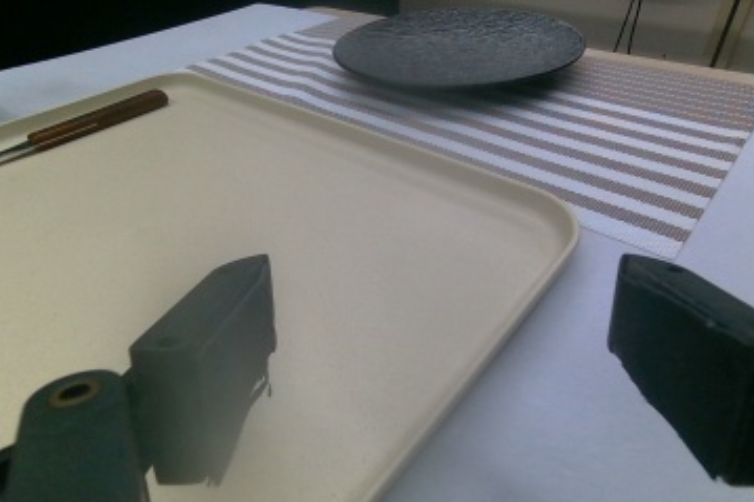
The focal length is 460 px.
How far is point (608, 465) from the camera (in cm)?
13.2
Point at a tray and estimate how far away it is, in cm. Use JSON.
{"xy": [419, 246], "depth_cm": 21.0}
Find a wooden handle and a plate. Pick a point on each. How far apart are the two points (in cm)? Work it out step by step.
Wooden handle: pixel (152, 99), depth: about 35.1 cm
Plate: pixel (442, 47), depth: about 41.2 cm
Offset in the image plane: about 24.0 cm
Depth offset = 41.2 - 35.1 = 6.1 cm
Total distance = sqrt(offset in the image plane^2 + depth offset^2) = sqrt(24.0^2 + 6.1^2) = 24.8 cm
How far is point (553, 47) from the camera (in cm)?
37.5
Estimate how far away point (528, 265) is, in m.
0.196
